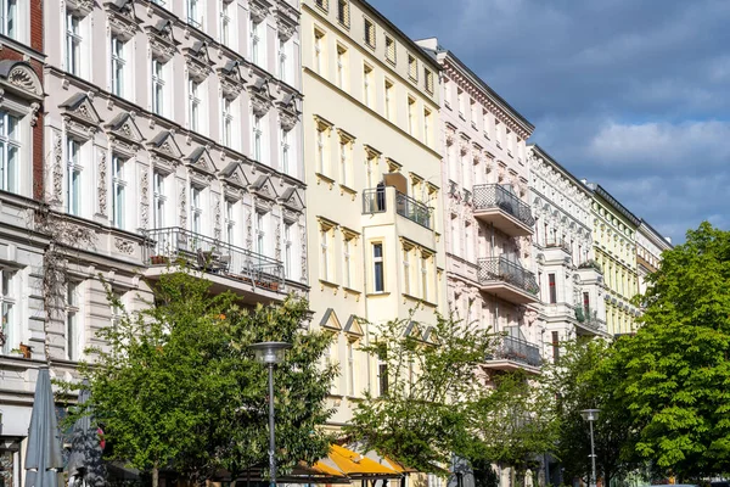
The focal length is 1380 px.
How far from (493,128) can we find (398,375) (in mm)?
28146

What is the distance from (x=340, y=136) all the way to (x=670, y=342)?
14.9 m

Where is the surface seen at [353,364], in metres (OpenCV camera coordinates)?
(-0.42, 4.38, 50.09)

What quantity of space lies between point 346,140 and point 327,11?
15.8ft

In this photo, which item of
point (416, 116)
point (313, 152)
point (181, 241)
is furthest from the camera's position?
point (416, 116)

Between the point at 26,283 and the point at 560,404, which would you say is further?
the point at 560,404

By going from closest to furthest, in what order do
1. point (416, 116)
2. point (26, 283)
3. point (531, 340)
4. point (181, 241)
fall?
point (26, 283) → point (181, 241) → point (416, 116) → point (531, 340)

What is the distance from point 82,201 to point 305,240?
1445 cm

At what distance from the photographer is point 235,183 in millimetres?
41969

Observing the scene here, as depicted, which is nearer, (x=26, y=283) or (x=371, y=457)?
(x=26, y=283)

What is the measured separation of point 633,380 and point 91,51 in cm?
2830

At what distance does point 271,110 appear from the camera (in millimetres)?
45625

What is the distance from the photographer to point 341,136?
51250 mm

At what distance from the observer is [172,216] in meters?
37.8

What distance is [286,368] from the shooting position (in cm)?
3419

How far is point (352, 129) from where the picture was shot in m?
52.3

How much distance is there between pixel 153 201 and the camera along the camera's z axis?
3675 cm

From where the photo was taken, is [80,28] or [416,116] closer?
[80,28]

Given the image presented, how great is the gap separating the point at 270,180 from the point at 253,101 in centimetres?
263

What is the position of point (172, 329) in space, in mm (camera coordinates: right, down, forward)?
(-4092, 1820, 29375)

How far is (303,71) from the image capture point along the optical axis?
158 feet

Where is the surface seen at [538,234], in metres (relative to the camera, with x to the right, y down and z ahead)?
(9.87, -0.52, 78.81)

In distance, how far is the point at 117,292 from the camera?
1359 inches
